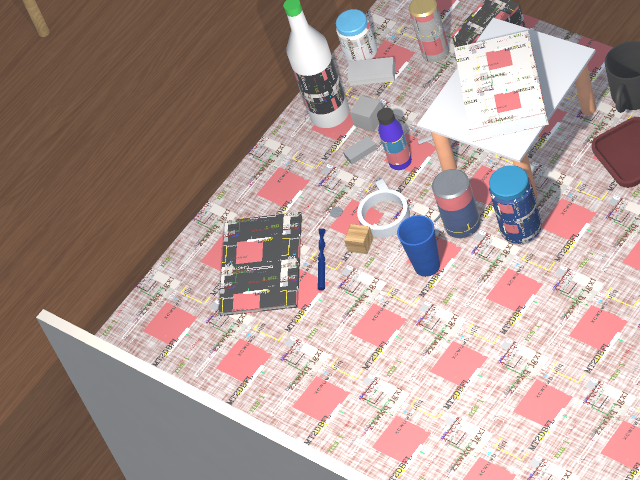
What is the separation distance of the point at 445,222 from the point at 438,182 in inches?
3.33

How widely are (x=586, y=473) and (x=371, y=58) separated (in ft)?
3.38

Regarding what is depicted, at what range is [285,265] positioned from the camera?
13.779 ft

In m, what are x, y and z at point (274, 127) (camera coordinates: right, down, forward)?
(-0.086, -0.212, 4.421)

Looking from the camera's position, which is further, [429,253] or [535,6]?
[535,6]

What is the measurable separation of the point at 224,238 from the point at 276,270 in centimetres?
13.3

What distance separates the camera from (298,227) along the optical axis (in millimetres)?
4246

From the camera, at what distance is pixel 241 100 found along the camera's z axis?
5.53m

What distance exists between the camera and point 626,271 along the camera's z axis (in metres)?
4.03

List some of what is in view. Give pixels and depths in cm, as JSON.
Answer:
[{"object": "block", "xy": [358, 239], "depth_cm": 416.4}, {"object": "can", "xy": [456, 203], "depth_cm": 407.8}]

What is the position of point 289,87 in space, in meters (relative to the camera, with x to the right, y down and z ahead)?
(-0.072, -0.358, 5.519)

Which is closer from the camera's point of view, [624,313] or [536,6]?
[624,313]

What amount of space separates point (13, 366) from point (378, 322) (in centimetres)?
136.5

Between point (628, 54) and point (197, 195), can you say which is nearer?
point (628, 54)

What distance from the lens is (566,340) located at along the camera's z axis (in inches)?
156.51

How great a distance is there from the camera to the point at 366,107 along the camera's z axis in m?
4.34

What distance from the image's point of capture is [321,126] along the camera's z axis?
14.404 ft

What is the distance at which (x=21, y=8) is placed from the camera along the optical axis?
5892mm
